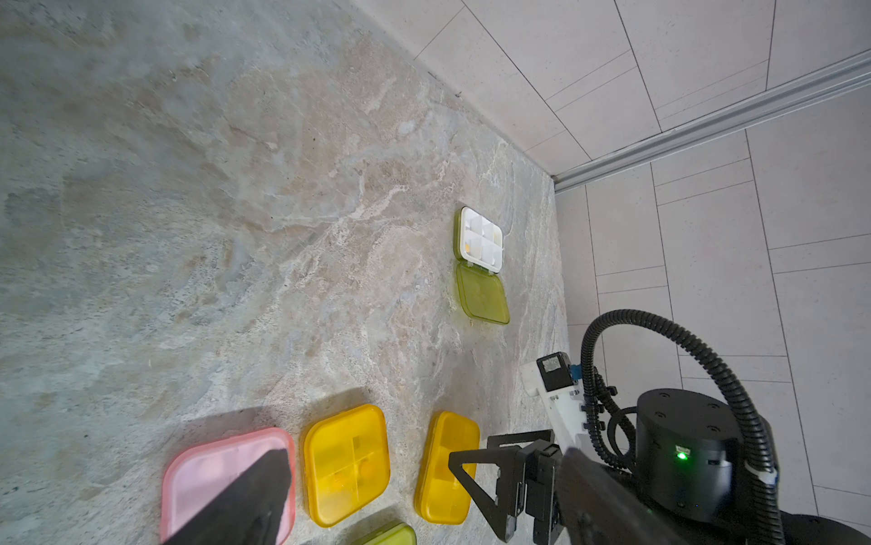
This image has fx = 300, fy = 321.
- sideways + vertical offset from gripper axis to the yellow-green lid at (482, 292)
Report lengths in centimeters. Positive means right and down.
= [8.0, 10.4]
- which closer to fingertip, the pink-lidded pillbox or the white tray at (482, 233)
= pink-lidded pillbox
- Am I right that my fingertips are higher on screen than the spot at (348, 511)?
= yes
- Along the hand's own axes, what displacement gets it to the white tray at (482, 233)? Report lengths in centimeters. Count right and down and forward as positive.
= [8.2, 4.0, 33.9]
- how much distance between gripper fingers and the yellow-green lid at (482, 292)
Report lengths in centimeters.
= 32.7
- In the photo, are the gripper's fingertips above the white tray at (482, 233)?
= no
